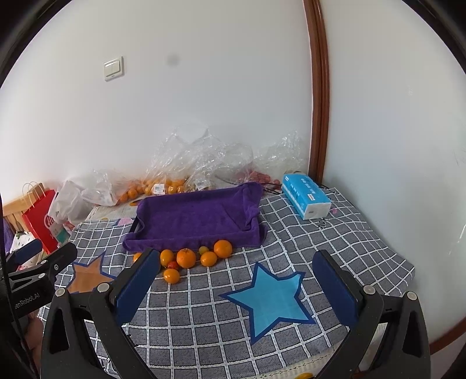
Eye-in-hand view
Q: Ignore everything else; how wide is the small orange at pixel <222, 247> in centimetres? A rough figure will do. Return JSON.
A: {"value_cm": 4}
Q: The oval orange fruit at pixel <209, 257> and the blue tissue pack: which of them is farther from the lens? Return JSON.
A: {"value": "blue tissue pack"}
